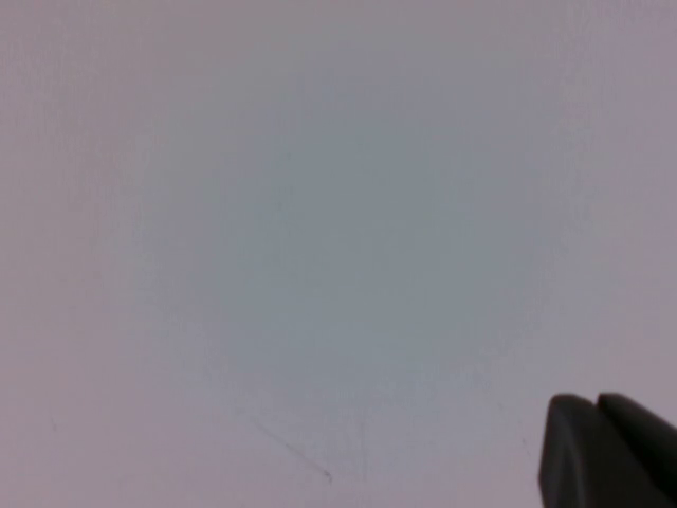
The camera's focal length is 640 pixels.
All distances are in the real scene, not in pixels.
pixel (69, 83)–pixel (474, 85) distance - 24.7 centimeters
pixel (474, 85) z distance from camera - 37.1 centimeters
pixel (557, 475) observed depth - 10.5 centimeters
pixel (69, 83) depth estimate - 40.0 centimeters
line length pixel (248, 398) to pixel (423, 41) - 24.0 centimeters
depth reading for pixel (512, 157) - 37.1 centimeters
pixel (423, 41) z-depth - 37.3 centimeters
